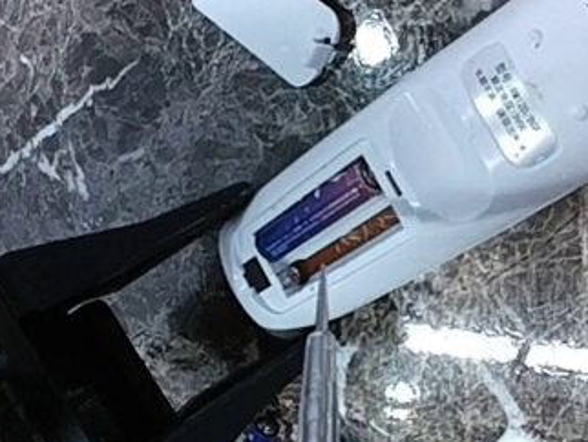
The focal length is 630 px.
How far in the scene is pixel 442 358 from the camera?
0.185m

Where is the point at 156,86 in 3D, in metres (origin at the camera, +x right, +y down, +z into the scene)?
(-0.053, -0.052, 0.234)

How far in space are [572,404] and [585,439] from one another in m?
0.012

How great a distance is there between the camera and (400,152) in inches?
5.76

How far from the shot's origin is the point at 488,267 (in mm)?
170

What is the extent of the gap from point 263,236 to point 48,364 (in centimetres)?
7.3

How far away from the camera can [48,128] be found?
11.16 inches

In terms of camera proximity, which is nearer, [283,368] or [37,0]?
[283,368]

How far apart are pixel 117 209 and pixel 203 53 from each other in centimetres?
8.4

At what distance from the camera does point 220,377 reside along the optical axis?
9.77 inches

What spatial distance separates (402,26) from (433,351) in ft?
0.320

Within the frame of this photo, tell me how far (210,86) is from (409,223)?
9.9cm

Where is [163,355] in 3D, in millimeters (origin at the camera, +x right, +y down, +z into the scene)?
(-58, 59, 267)

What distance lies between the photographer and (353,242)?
0.165 m

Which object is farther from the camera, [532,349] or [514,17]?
[532,349]

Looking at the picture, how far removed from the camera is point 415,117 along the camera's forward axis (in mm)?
142

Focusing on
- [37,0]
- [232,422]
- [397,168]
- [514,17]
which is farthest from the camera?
[37,0]

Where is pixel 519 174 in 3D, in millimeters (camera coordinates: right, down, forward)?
(49, -11, 131)

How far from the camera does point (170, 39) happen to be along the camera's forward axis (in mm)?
224

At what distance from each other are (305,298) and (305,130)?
0.179 feet

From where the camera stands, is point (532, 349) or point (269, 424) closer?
point (532, 349)

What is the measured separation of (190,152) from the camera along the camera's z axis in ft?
0.755

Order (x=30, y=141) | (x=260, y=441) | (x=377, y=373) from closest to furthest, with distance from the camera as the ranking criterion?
1. (x=377, y=373)
2. (x=260, y=441)
3. (x=30, y=141)
